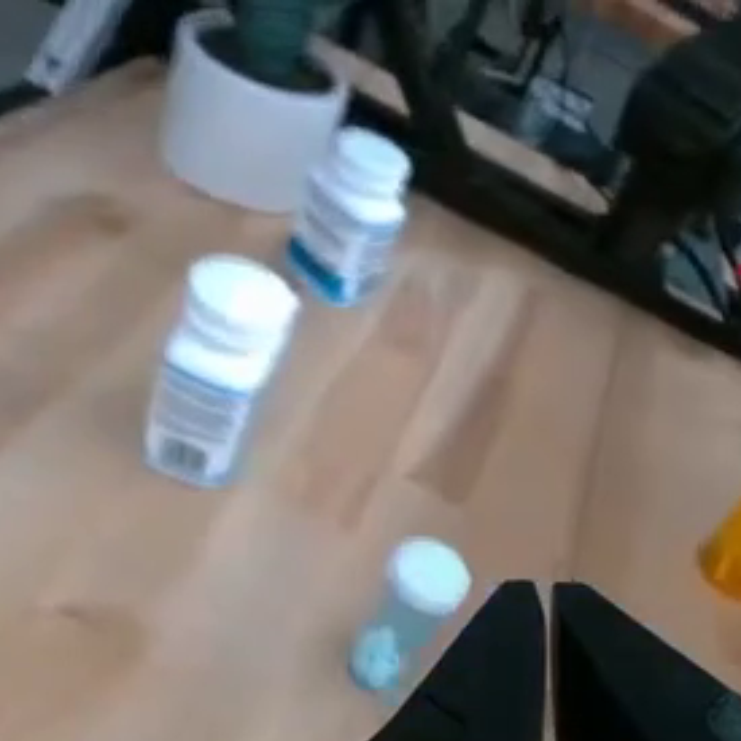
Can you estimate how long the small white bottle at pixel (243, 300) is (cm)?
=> 9.4 cm.
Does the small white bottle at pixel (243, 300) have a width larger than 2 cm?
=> Yes.
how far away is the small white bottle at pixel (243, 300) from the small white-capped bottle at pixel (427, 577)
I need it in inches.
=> 4.8 in.
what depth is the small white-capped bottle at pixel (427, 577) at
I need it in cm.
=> 29.4 cm.
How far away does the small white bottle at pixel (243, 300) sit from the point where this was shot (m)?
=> 0.320 m.
